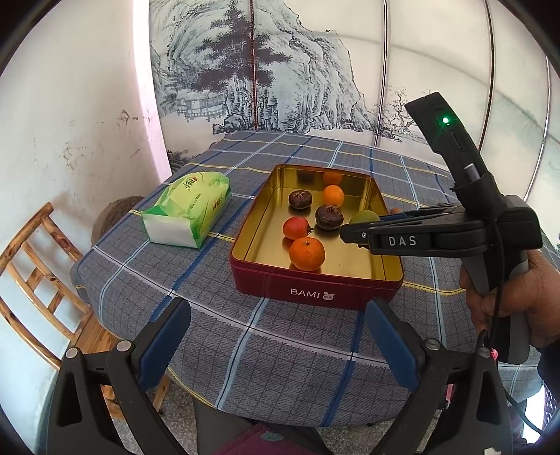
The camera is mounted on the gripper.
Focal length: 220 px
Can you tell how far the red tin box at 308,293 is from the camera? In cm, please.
Measured from the camera, the red tin box at 308,293 is 20.3 cm away.
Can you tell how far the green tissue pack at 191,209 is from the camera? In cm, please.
Measured from the camera, the green tissue pack at 191,209 is 26.2 cm away.
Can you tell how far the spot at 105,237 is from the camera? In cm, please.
Measured from the camera, the spot at 105,237 is 29.9 cm away.
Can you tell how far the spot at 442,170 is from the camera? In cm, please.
Measured from the camera, the spot at 442,170 is 54.4 cm away.
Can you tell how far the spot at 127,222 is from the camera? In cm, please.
Measured from the camera, the spot at 127,222 is 32.8 cm away.
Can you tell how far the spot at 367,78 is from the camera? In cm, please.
Measured from the camera, the spot at 367,78 is 58.7 cm away.
